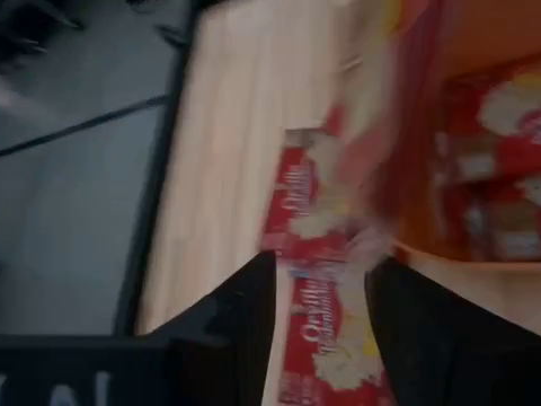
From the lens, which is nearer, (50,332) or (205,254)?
(205,254)

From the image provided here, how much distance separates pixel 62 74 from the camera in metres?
3.141

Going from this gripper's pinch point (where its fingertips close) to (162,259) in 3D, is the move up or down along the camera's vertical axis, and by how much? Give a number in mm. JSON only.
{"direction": "down", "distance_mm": 51}

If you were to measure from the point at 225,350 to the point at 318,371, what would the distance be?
0.939 feet

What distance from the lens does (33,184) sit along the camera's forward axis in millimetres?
2660

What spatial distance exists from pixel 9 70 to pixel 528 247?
4705 millimetres

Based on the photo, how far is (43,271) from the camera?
7.154 ft

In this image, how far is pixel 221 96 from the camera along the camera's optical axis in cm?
52.7

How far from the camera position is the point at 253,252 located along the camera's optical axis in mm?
400

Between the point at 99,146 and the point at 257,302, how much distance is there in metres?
2.611

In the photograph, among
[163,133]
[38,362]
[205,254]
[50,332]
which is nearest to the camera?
[38,362]

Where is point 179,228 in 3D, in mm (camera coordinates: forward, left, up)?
(469, 114, -32)

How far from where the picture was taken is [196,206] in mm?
468

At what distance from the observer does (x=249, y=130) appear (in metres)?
0.473

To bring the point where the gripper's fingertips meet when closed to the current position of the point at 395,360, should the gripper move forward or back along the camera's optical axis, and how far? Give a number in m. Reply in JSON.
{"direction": "back", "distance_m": 0.027}

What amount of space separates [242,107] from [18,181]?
293.2 centimetres

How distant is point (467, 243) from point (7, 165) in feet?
11.632

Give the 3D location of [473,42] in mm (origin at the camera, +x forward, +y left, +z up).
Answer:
(271, -157, 124)

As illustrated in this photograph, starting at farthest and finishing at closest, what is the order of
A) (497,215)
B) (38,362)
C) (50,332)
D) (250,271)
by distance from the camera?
1. (50,332)
2. (497,215)
3. (250,271)
4. (38,362)

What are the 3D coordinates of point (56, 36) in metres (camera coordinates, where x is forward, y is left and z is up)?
(3.508, 1.981, 1.547)

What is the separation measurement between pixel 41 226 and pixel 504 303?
8.778 feet

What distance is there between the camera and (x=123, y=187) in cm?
211.0

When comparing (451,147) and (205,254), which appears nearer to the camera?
(451,147)

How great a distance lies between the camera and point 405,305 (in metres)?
0.075

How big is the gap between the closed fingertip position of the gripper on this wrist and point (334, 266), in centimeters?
22.6

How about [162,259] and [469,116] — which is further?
[162,259]

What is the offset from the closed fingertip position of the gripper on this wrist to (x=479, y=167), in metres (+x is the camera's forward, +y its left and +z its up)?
(0.147, -0.135, 0.046)
